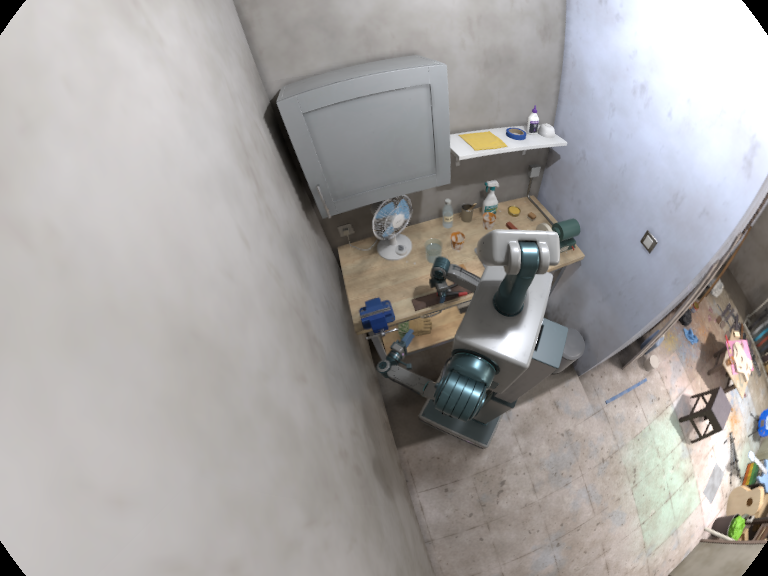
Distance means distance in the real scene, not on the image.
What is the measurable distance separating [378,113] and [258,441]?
3.293 ft

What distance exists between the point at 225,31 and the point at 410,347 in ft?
6.590

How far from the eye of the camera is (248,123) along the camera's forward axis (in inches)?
24.40

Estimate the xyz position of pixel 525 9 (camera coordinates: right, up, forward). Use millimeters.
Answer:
(674, 1327, 707)

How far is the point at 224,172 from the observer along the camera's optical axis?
43.6 centimetres

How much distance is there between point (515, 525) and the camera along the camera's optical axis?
1274 mm

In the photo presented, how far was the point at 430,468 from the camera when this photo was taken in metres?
1.650

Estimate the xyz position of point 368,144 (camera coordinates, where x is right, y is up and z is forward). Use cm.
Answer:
(-5.8, 54.0, 94.7)

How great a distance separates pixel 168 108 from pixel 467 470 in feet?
7.326

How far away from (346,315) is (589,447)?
2.074 metres

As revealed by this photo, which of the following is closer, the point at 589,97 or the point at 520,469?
the point at 589,97

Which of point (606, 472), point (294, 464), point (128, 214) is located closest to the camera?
point (128, 214)

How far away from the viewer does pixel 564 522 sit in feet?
3.864

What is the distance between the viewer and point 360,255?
165.9cm

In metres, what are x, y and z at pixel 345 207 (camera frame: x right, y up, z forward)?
(-0.166, 0.346, 1.150)

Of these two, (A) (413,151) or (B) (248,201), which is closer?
(B) (248,201)

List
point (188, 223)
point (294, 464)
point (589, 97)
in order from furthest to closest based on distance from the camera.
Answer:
point (589, 97)
point (294, 464)
point (188, 223)

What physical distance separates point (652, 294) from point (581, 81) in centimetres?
117.5

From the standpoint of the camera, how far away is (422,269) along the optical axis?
152.9 cm

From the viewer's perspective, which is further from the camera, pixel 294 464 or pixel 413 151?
pixel 413 151

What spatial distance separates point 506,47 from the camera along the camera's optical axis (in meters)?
0.890

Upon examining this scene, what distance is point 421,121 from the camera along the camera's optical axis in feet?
2.991

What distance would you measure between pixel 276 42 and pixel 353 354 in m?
1.467
